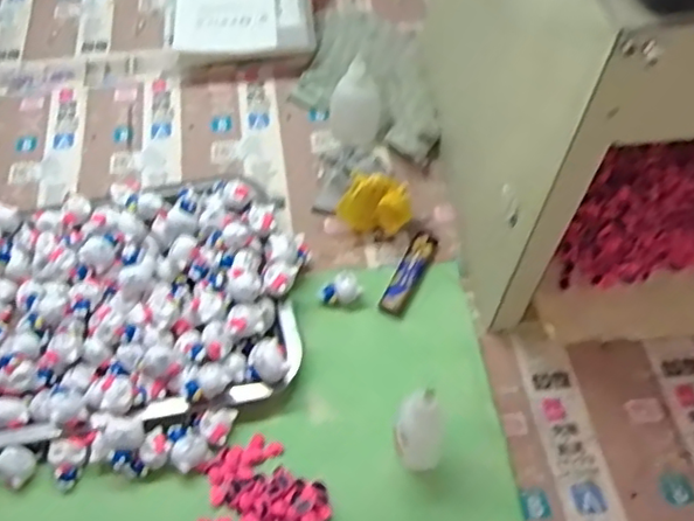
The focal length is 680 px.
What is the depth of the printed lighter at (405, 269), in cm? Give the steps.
Edge pixels: (431, 234), (388, 314)
True span ≈ 7.3 cm
Apparent span = √((431 − 388)² + (314 − 234)²) = 91 px
Depth = focal length × true span / apparent span = 680 × 7.3 / 91 = 54.5 cm
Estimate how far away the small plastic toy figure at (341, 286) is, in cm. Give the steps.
Edge pixels: (321, 290), (362, 290)
True span ≈ 3.2 cm
Apparent span = 362 − 321 = 41 px
Depth = focal length × true span / apparent span = 680 × 3.2 / 41 = 53.1 cm
